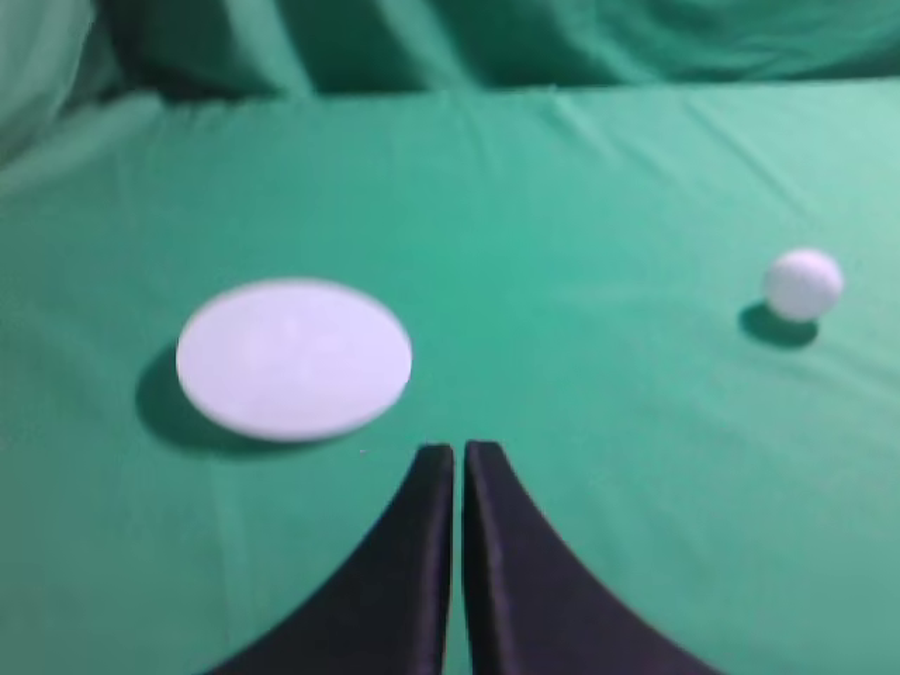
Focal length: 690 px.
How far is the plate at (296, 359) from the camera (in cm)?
34.6
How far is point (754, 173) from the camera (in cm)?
56.1
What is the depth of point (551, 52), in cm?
72.6
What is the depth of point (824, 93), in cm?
71.7
